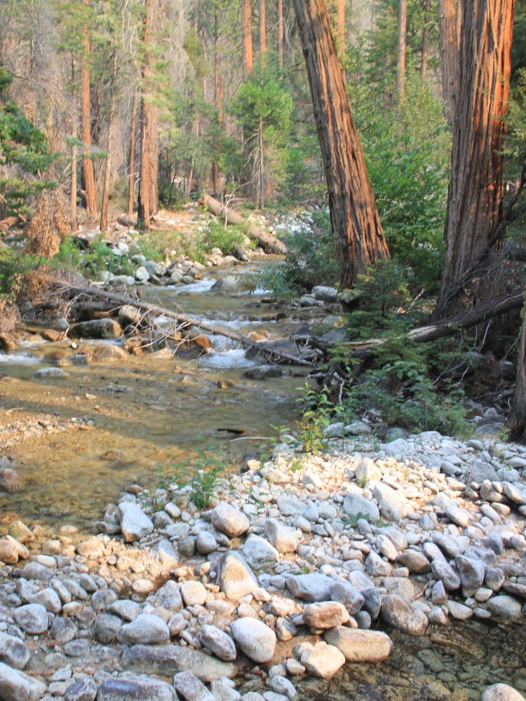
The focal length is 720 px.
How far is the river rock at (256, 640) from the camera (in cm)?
369.9
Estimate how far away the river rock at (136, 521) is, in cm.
499.6
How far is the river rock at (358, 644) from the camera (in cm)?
372.9
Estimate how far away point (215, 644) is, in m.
3.672
